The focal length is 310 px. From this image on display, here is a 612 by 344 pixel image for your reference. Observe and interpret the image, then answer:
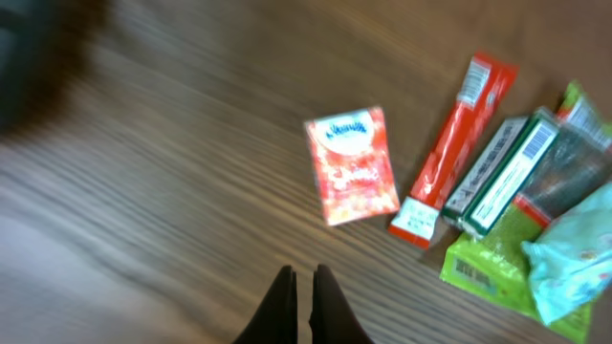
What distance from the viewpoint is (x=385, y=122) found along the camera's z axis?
0.770 ft

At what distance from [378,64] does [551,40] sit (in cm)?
14.3

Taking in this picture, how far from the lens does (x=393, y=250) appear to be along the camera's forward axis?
24.6 cm

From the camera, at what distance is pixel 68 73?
0.21m

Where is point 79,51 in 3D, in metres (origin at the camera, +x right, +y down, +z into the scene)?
(-0.154, -0.082, 0.208)

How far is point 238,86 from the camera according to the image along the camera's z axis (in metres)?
0.22

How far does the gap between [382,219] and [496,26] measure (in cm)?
17.3

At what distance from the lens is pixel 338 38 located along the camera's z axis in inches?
8.85

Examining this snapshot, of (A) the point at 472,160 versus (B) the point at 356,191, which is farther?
(A) the point at 472,160

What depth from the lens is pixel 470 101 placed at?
0.757 feet

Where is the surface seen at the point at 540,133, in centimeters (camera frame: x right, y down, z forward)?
(16.2, -2.7, 21.2)

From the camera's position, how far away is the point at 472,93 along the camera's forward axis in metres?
0.23

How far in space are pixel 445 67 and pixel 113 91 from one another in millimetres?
242

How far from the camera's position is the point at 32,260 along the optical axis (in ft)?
0.72

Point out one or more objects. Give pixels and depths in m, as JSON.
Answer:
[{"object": "red stick", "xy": [454, 148], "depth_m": 0.232}, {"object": "green-and-white carton", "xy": [501, 172], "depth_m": 0.214}, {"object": "red box", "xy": [351, 164], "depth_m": 0.215}]

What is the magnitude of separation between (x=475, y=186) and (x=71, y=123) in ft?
0.95

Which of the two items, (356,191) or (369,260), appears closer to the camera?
(356,191)
